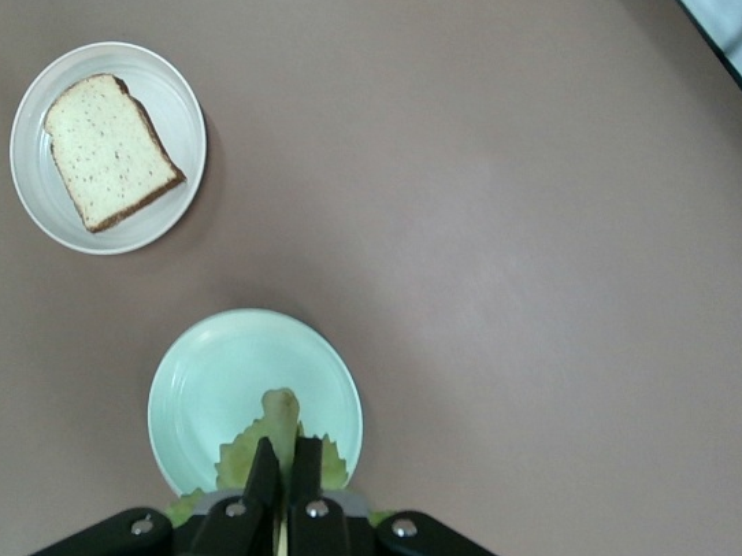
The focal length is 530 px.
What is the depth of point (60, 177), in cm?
51.4
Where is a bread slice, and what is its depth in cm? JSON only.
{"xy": [115, 167], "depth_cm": 50.2}
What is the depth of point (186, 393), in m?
0.499
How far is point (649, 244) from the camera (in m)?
0.450
